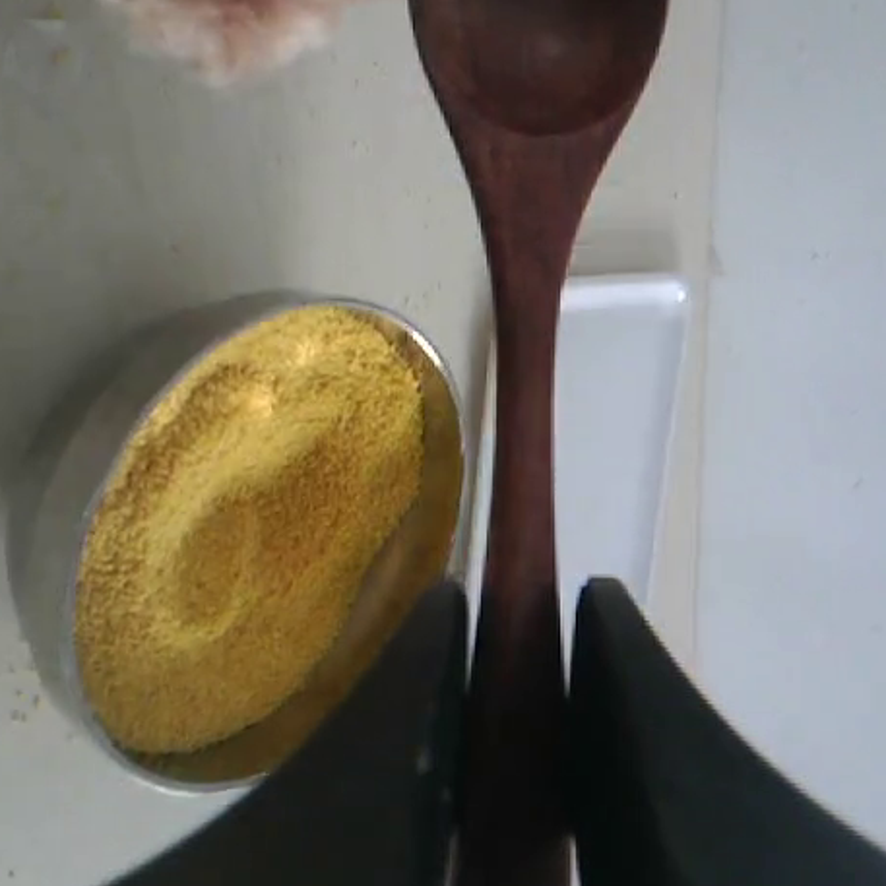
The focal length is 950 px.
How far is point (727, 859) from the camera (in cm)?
6.4
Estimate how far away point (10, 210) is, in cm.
24.1
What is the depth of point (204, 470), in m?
0.25
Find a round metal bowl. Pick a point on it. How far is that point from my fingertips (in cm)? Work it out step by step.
Where the fingertips would meet: pixel (521, 648), depth ≈ 12.0 cm
Round metal bowl: pixel (84, 435), depth ≈ 21.6 cm
Forward = object depth - fingertip depth = 21.6 - 12.0 = 9.6 cm
Right of the fingertips ≈ -9.8 cm
Down from the fingertips ≈ -2.3 cm
Distance = √(forward² + right² + down²) = √(9.6² + (-9.8)² + (-2.3)²) = 13.9 cm
